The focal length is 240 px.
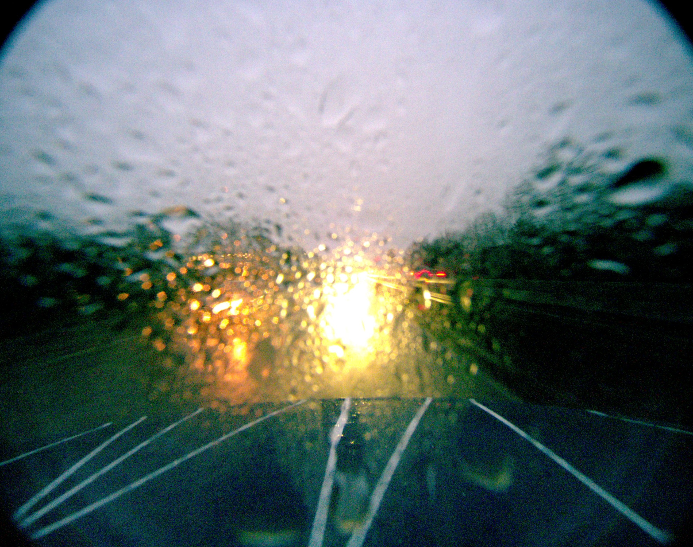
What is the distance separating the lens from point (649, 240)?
1661cm

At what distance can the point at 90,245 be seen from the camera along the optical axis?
1641 centimetres

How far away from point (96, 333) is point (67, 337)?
0.64 meters

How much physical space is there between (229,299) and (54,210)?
1270 cm

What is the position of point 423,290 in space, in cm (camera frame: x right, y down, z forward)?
(366, 71, 1180)

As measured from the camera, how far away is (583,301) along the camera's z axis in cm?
358

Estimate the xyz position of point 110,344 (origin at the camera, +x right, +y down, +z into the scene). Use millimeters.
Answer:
(-6353, 1818, 6509)

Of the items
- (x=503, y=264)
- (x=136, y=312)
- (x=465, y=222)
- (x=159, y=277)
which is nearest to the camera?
(x=136, y=312)

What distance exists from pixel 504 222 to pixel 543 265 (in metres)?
9.30

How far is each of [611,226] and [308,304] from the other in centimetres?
2561

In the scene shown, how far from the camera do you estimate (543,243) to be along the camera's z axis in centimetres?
3151

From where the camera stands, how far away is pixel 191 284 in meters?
24.7

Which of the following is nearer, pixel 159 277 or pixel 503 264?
pixel 159 277

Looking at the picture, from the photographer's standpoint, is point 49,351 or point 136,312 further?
point 136,312

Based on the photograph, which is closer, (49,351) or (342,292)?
(49,351)

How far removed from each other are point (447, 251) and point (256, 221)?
3901 centimetres

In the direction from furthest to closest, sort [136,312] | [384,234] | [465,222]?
[465,222], [384,234], [136,312]

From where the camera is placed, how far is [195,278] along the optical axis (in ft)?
82.5

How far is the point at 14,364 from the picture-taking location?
514 centimetres

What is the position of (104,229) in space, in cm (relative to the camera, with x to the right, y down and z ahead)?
(-1679, -326, 1681)

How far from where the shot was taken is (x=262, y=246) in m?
42.6

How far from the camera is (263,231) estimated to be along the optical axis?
43180 mm

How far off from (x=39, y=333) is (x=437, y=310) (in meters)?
13.7
